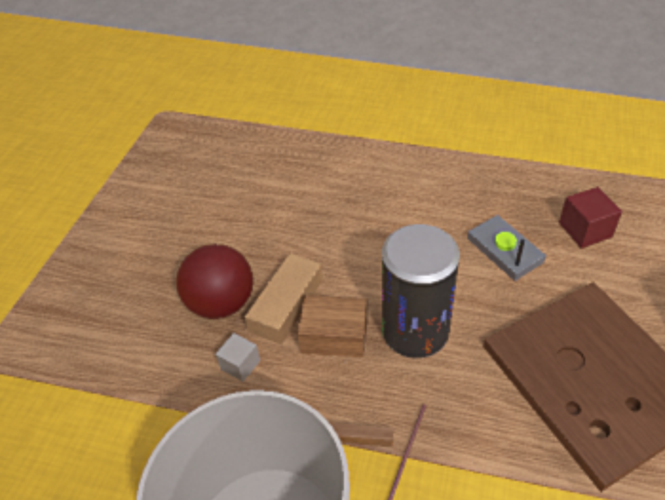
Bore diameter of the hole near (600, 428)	18 millimetres
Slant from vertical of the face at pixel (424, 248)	90 deg
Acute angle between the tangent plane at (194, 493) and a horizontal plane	83 deg
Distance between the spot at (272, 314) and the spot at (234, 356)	54 millimetres
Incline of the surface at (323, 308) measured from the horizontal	0 deg
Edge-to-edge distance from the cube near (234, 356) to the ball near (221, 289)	23 millimetres
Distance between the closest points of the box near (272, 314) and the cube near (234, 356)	20 millimetres
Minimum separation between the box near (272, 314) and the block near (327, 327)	7 millimetres
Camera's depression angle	48 deg
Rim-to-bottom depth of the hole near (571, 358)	5 millimetres
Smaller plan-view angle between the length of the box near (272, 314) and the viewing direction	30 deg
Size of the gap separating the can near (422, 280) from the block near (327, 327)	15 millimetres
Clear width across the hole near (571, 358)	26 millimetres
